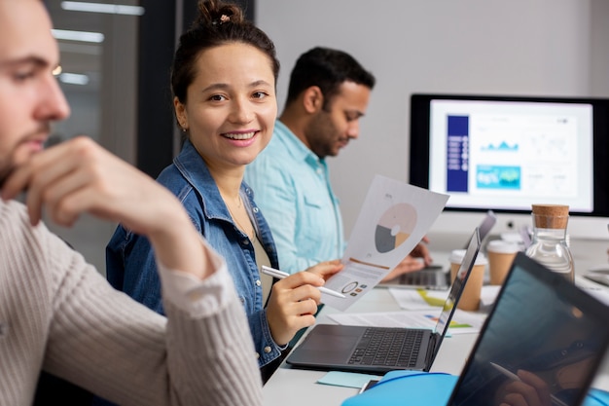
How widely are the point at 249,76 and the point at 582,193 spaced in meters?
1.56

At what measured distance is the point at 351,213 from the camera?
3398 mm

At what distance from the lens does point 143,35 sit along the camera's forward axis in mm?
2467

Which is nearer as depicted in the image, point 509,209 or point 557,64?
point 509,209

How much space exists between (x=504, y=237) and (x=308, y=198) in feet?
2.29

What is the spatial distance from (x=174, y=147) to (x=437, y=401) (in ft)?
6.06

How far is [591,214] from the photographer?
2.52 meters

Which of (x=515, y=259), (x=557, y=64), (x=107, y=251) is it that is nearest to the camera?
(x=515, y=259)

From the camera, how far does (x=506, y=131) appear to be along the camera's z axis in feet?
8.33

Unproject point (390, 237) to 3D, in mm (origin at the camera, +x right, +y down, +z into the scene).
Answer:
(190, 75, 1536)

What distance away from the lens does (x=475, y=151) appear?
8.38 feet

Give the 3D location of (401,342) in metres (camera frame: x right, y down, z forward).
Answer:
(0.19, 0.27, 1.35)

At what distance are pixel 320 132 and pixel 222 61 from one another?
1.21 m

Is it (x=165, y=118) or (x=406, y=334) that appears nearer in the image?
(x=406, y=334)

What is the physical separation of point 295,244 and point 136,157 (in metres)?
0.66

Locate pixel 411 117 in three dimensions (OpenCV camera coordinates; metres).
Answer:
(0.39, -0.32, 2.57)

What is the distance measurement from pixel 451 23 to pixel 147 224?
2.87 m

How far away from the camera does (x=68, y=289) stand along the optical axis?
35.3 inches

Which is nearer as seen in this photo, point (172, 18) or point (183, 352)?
point (183, 352)

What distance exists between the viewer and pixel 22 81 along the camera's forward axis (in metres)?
0.69

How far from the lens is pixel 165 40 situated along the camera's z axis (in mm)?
2547

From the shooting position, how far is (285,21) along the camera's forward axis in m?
3.35

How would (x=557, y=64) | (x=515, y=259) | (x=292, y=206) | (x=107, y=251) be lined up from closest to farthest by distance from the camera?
(x=515, y=259) < (x=107, y=251) < (x=292, y=206) < (x=557, y=64)
